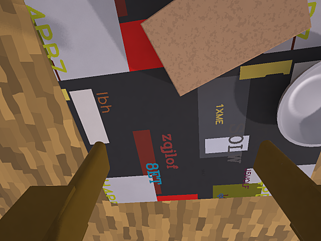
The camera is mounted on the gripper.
the bowl located at x=302, y=108 vs the box located at x=219, y=35 depth delta - 52 millimetres
the spot at pixel x=292, y=63 depth estimate - 153 millimetres
sensor-to-spot at pixel x=16, y=198 distance - 267 millimetres
